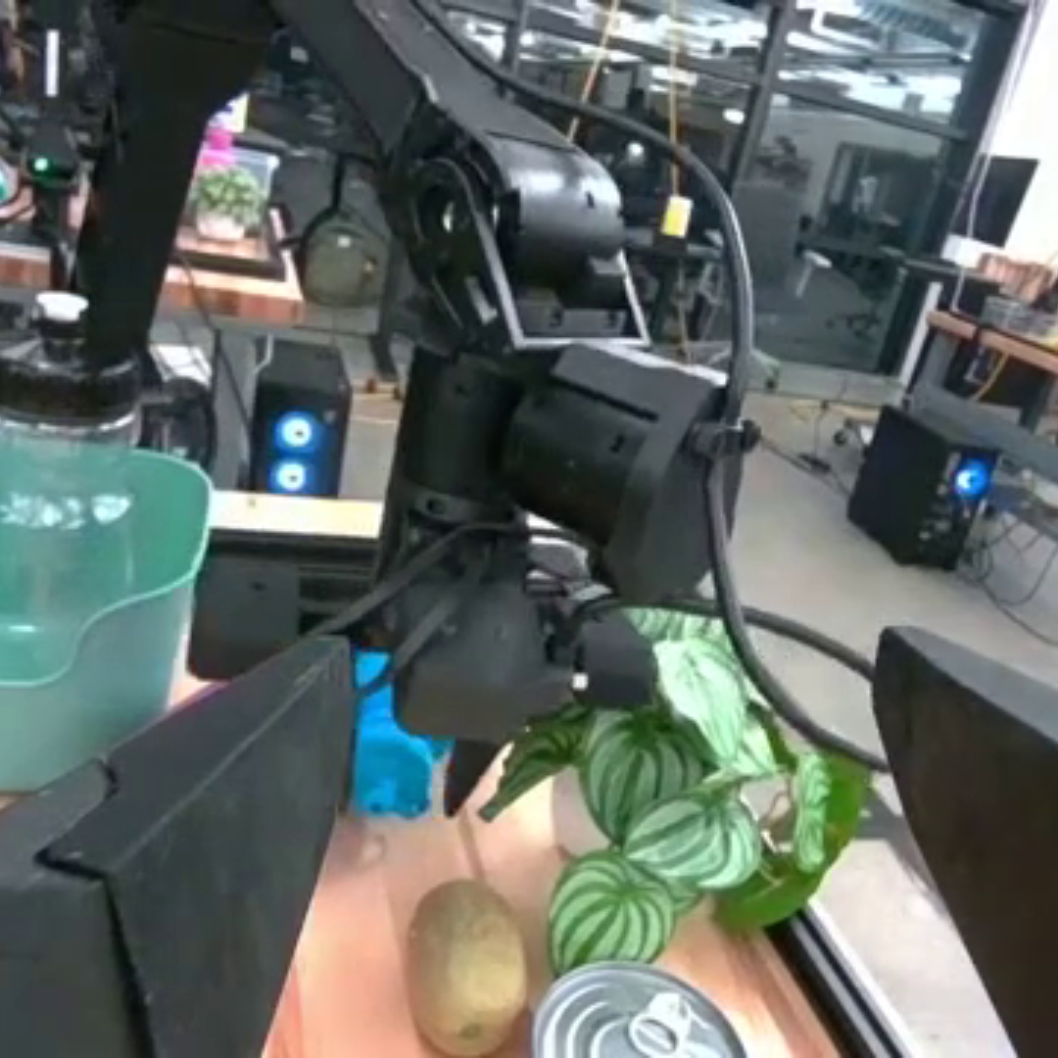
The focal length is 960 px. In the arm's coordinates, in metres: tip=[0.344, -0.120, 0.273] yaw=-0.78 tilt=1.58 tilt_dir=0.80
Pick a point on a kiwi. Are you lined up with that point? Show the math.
Kiwi: pixel (465, 965)
Where the gripper would land, going straight down: below the image
Offset right in the image ≈ 0.000 m
Offset up in the image ≈ 0.199 m
Image right, in the arm's axes = (cos(yaw), sin(yaw)) = (cos(-0.78), sin(-0.78)) = (0.711, -0.703)
Image up, in the arm's axes = (-sin(yaw), cos(yaw)) = (0.703, 0.711)
Move = offset right × image right + offset up × image up = 0.000 × (0.711, -0.703) + 0.199 × (0.703, 0.711) = (0.140, 0.141) m
New position = tip + move = (0.344, -0.120) + (0.140, 0.141) = (0.484, 0.021) m
Distance to move = √(0.140² + 0.141²) = 0.199 m
Lined up (within 0.02 m)? 0.199 ≥ 0.02, so no
